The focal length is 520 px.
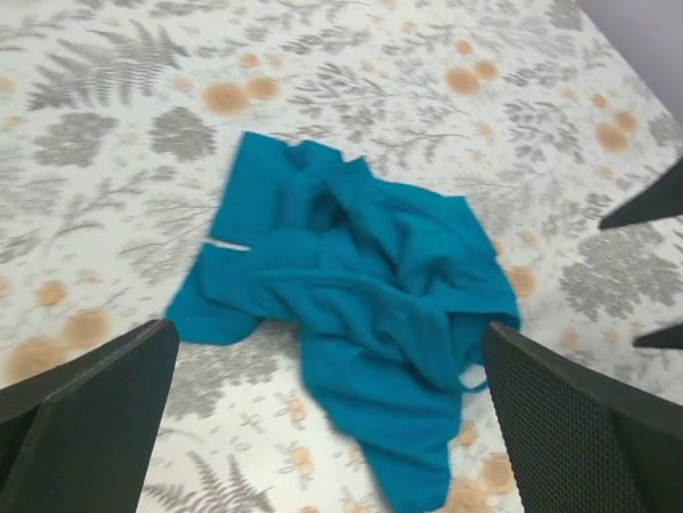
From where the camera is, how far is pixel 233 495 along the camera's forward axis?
351 mm

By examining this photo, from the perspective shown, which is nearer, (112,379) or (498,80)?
(112,379)

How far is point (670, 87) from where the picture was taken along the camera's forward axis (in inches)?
25.69

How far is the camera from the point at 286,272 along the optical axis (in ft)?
1.203

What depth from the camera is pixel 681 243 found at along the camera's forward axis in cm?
55.0

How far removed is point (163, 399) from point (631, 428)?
0.363ft

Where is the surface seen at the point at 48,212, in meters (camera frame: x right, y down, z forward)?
(-0.235, -0.035, 0.412)

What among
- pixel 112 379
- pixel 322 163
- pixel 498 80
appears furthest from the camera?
pixel 498 80

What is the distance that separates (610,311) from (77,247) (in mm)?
471

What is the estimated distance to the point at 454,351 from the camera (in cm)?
38.6

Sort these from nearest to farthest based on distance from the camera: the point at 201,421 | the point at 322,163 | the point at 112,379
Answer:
the point at 112,379, the point at 201,421, the point at 322,163

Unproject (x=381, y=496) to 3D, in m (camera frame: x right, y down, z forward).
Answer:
(0.029, 0.173, 0.372)

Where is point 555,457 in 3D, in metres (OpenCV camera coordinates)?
(0.041, 0.039, 0.100)

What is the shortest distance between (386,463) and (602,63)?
0.562 meters

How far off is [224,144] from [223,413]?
0.241 metres

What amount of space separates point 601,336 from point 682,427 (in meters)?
0.444

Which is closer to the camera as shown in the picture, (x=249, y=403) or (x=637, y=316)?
(x=249, y=403)

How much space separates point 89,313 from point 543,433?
36.1cm

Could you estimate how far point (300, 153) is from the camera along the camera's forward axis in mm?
466

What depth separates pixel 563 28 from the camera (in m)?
0.669

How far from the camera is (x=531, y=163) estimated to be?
0.552m

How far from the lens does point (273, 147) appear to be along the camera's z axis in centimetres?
47.7

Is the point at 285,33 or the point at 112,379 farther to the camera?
the point at 285,33
